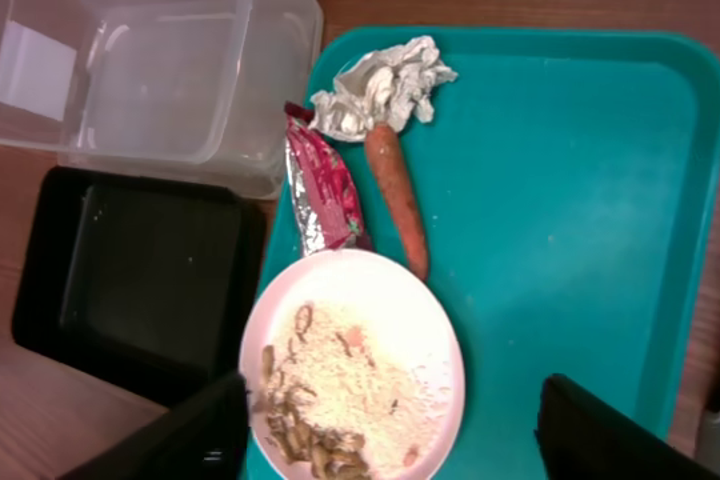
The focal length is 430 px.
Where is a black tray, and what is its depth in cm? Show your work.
Position in the image: (143, 267)
Edge pixels: (116, 384), (161, 180)
Apparent size = √((161 − 116)² + (384 − 180)²) = 209 px
Real size ≈ 20.2 cm
Distance from the camera = focal length × real size ÷ apparent size = 430 × 20.2 ÷ 209 = 41.6 cm
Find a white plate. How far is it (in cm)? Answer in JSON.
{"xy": [352, 279], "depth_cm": 33.5}
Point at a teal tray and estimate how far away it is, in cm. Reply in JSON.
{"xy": [563, 158], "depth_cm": 29.9}
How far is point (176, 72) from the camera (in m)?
0.446
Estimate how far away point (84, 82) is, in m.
0.490
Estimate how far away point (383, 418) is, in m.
0.318
